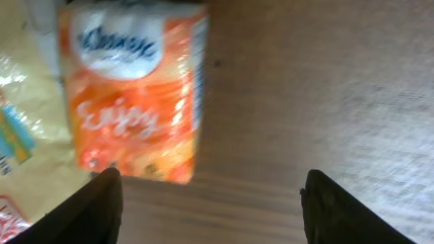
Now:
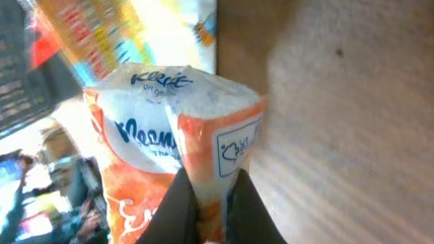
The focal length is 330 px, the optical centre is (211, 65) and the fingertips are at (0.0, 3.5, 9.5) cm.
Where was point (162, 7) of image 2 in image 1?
[23, 66]
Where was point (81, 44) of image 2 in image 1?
out of view
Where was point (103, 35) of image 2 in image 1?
out of view
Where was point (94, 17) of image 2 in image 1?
out of view
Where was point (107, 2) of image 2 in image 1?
out of view
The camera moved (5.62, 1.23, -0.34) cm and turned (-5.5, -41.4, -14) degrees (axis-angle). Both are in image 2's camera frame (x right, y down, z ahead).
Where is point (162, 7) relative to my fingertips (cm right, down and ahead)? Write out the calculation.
Match in image 1: (23, 66)
Lens distortion: small
Corrected for the turn = (23, 66) rotated by (5.5, 41.4, 14) degrees = (286, 22)
Parallax in x = 286 - 162 = 124 px
Pixels from centre = 286 - 211 = 75 px
Depth = (focal length * move right - pixels from centre * move ahead) / parallax = (330 * 5.62 - 75 * (-0.34)) / 124 = (1854.6 - (-25.5)) / 124 = 1880.1 / 124 = 15.2 cm
Right of the camera = (x - centre x) * depth / focal length = (162 - 211) * 15.2 / 330 = -2.3 cm
Down from the camera = (y - centre y) * depth / focal length = (7 - 65) * 15.2 / 330 = -2.7 cm
From the fingertips = (right, down, depth) - fingertips = (-2.3, -2.7, 15.2) - (0.0, 3.5, 9.5) = (-2.3, -6.2, 5.7) cm
Between the fingers? no
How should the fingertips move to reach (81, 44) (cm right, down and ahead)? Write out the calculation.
Match in image 1: out of view, so can't triangulate
Estimated depth ~ 13.7 cm
Right of the camera = (x - centre x) * depth / focal length = (81 - 211) * 13.7 / 330 = -5.4 cm
Down from the camera = (y - centre y) * depth / focal length = (44 - 65) * 13.7 / 330 = -0.9 cm
From the fingertips = (right, down, depth) - fingertips = (-5.4, -0.9, 13.7) - (0.0, 3.5, 9.5) = (-5.4, -4.4, 4.2) cm
Between the fingers? no
